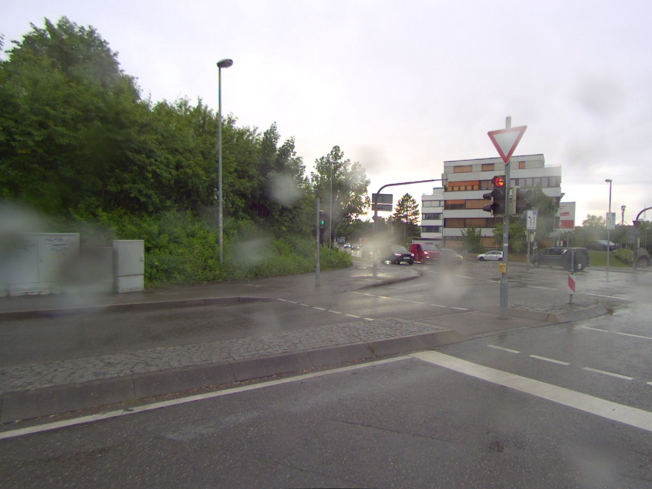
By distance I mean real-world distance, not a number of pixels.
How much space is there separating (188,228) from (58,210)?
4.46m

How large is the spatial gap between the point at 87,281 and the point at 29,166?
16.3 feet

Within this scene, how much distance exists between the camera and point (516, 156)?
8.52 metres

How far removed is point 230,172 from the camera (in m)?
20.4

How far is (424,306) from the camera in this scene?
397 inches

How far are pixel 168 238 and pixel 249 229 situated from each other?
15.8ft

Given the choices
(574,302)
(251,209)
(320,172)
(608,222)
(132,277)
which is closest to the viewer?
(574,302)

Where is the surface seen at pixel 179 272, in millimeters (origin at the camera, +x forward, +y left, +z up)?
(13562, 4891, -905)

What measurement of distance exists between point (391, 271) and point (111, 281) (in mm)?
10999

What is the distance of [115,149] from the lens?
1405 cm

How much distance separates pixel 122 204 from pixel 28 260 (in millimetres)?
6137

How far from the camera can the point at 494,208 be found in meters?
8.70

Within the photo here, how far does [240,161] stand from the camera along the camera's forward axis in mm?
22250

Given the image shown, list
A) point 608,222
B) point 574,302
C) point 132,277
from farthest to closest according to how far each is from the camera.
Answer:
point 608,222 → point 132,277 → point 574,302

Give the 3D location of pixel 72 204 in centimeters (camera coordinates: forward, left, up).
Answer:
(1457, 903, 137)

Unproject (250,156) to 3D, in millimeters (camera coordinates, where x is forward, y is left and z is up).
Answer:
(23171, 4321, 4864)

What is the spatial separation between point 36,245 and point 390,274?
1285 cm

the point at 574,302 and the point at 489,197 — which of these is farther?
the point at 574,302

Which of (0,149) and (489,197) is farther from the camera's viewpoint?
(0,149)

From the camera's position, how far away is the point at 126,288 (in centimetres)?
1174

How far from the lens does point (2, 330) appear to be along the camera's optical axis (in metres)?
9.99

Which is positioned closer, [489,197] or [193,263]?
[489,197]

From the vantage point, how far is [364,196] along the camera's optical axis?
47754mm
